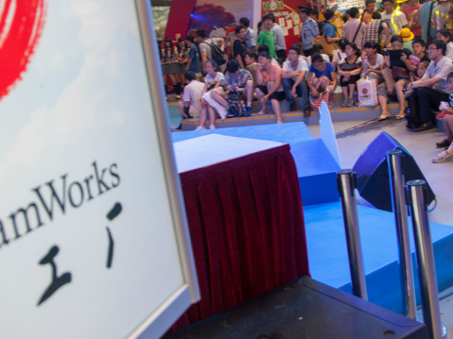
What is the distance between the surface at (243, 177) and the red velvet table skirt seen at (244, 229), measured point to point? 0.27m.
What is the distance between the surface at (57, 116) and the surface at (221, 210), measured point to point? 1.15m.
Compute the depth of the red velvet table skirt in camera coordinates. 3.97m.
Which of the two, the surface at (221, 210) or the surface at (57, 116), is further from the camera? The surface at (221, 210).
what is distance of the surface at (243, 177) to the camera 3.95m.
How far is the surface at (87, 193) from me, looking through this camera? 3.12m.
